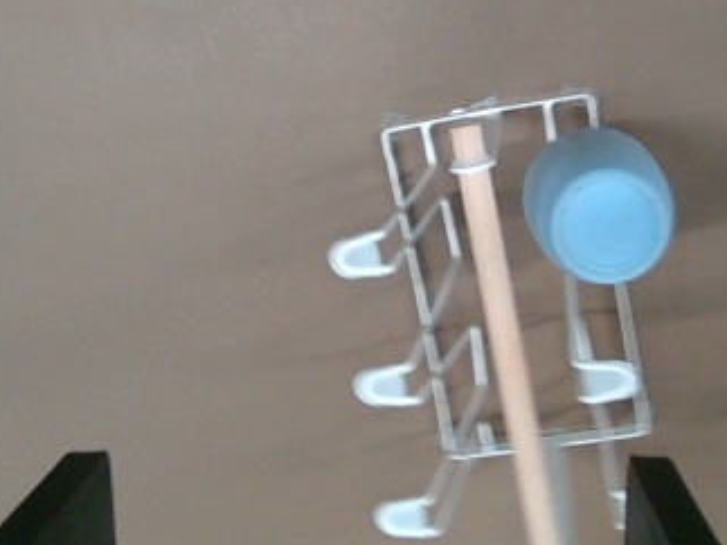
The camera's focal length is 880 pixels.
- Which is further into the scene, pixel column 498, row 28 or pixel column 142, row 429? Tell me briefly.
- Pixel column 142, row 429, I'd say.
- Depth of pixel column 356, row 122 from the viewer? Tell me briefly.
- Depth: 55.7 centimeters.
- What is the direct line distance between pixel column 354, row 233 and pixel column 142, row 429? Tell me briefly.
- My estimate is 21.7 centimeters.
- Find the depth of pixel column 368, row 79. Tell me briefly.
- Pixel column 368, row 79 sits about 54.7 centimeters away.
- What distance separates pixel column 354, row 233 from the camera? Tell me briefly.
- About 57.9 centimeters from the camera.
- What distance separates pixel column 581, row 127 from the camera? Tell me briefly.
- About 52.8 centimeters.
